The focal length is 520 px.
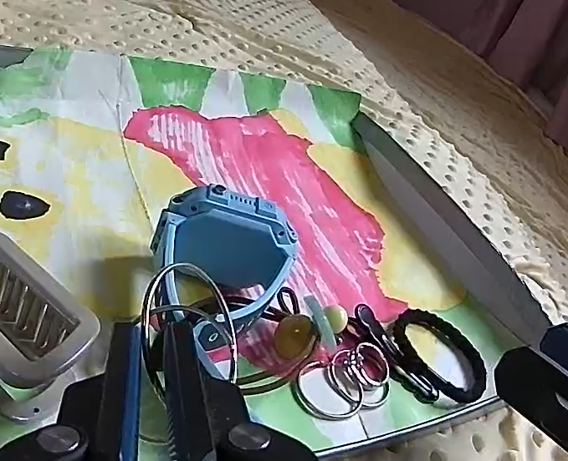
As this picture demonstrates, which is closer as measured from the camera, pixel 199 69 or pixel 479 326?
pixel 479 326

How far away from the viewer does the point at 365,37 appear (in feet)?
3.345

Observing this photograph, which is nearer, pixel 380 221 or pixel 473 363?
pixel 473 363

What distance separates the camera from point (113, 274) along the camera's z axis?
201 mm

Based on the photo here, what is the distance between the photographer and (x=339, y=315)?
20.1 cm

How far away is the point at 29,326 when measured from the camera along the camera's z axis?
0.147m

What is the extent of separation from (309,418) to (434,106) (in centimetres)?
72.2

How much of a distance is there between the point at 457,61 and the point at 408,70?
21.0 centimetres

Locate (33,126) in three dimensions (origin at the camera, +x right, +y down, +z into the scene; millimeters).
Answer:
(-135, -58, 254)

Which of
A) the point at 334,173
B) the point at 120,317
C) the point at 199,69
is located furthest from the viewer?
the point at 334,173

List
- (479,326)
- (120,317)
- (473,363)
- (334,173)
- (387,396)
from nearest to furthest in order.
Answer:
(120,317) → (387,396) → (473,363) → (479,326) → (334,173)

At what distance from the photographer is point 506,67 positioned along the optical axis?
1.049 meters

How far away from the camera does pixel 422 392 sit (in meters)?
0.220

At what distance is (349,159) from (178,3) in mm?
319

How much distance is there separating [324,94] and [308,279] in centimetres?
17.4

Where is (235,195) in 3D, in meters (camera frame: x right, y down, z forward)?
(-0.019, -0.014, 0.202)

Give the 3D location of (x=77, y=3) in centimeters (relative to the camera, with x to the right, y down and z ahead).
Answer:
(-19.5, -22.7, 44.6)

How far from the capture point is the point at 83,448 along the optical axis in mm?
71

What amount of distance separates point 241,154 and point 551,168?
705 mm

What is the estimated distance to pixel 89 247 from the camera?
20.7cm

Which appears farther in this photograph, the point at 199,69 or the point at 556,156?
the point at 556,156

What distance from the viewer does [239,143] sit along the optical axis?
1.066 feet

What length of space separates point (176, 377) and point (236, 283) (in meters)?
0.109
